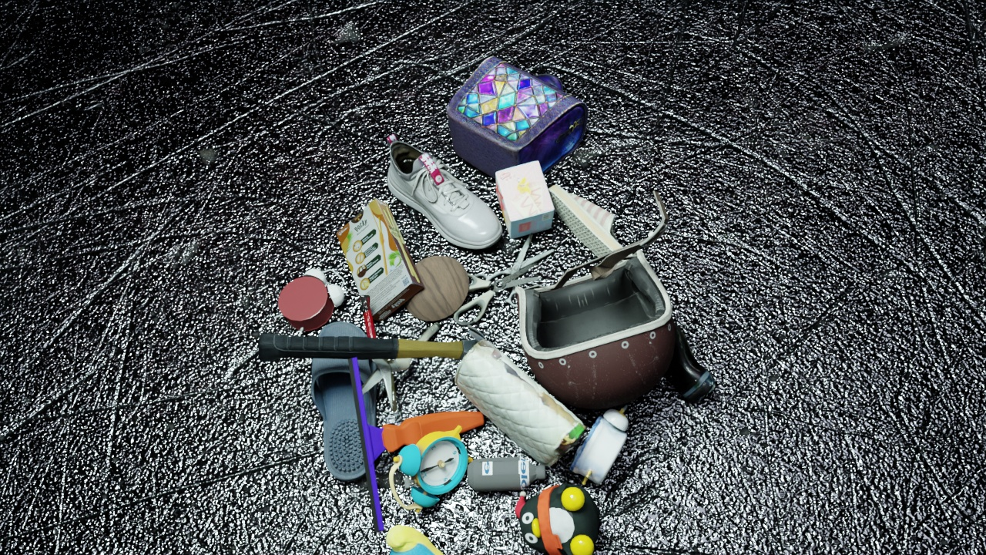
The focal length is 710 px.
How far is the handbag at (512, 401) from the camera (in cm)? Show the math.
Opposite edges: (462, 357), (569, 449)
Physical size across the view ≈ 20.0 cm
Size in the image = √((569 − 462)² + (449 − 357)²) = 141 px
Distance from the camera = focal length × physical size ÷ size in the image = 710 × 20.0 ÷ 141 = 100.7 cm
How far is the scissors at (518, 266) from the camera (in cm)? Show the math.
Opposite edges: (481, 295), (554, 248)
Physical size across the view ≈ 14.8 cm
Size in the image = √((554 − 481)² + (295 − 248)²) = 87 px
Distance from the camera = focal length × physical size ÷ size in the image = 710 × 14.8 ÷ 87 = 120.8 cm
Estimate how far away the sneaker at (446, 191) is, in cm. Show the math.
Opposite edges: (387, 140), (501, 236)
Physical size across the view ≈ 25.9 cm
Size in the image = √((501 − 387)² + (236 − 140)²) = 149 px
Distance from the camera = focal length × physical size ÷ size in the image = 710 × 25.9 ÷ 149 = 123.4 cm
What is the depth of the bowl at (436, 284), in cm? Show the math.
Opposite edges: (437, 255), (437, 321)
Physical size across the view ≈ 10.9 cm
Size in the image = 321 − 255 = 66 px
Distance from the camera = focal length × physical size ÷ size in the image = 710 × 10.9 ÷ 66 = 117.3 cm
